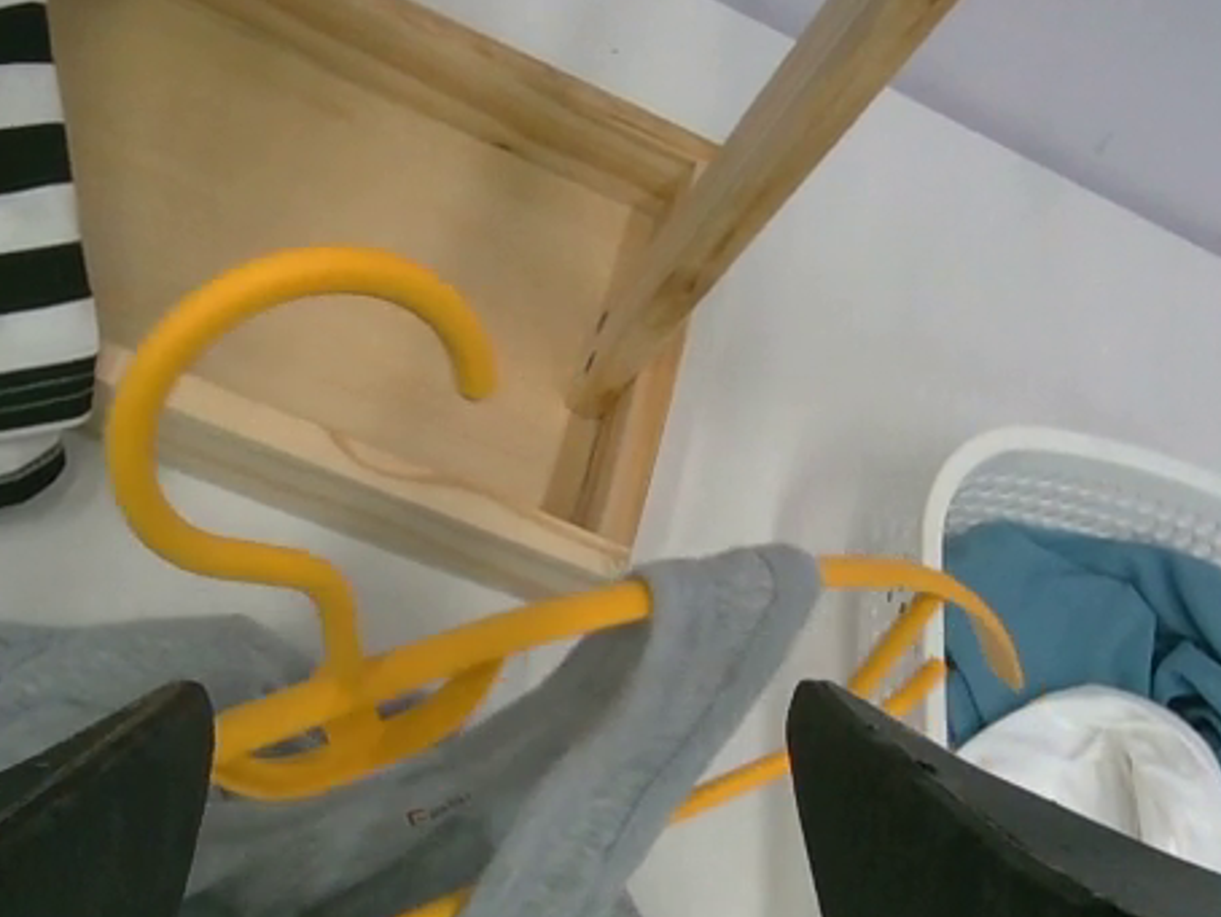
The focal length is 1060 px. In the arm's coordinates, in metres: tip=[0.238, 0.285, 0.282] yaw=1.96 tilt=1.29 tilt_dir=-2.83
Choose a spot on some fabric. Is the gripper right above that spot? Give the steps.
Fabric: at (544, 802)
Going straight down, the gripper lands at: (326, 861)
Gap right in the picture ≈ 0.039 m
Gap up in the picture ≈ 0.005 m
Picture right, in the arm's axes = (cos(yaw), sin(yaw)) = (cos(1.96), sin(1.96)) = (-0.379, 0.925)
Picture up, in the arm's axes = (-sin(yaw), cos(yaw)) = (-0.925, -0.379)
Move = gap right × picture right + gap up × picture up = 0.039 × (-0.379, 0.925) + 0.005 × (-0.925, -0.379) = (-0.019, 0.034) m
New position = tip + move = (0.238, 0.285) + (-0.019, 0.034) = (0.219, 0.319) m
Distance to move = √((-0.019)² + 0.034²) = 0.039 m
Lined up (within 0.02 m)? 0.039 ≥ 0.02, so no
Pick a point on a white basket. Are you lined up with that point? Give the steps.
White basket: at (1017, 474)
Going straight down, the gripper lands at: (326, 861)
Gap right in the picture ≈ 0.298 m
Gap up in the picture ≈ 0.183 m
Picture right, in the arm's axes = (cos(yaw), sin(yaw)) = (cos(1.96), sin(1.96)) = (-0.379, 0.925)
Picture up, in the arm's axes = (-sin(yaw), cos(yaw)) = (-0.925, -0.379)
Move = gap right × picture right + gap up × picture up = 0.298 × (-0.379, 0.925) + 0.183 × (-0.925, -0.379) = (-0.282, 0.206) m
New position = tip + move = (0.238, 0.285) + (-0.282, 0.206) = (-0.044, 0.491) m
Distance to move = √((-0.282)² + 0.206²) = 0.349 m
Lined up (within 0.02 m)? 0.349 ≥ 0.02, so no
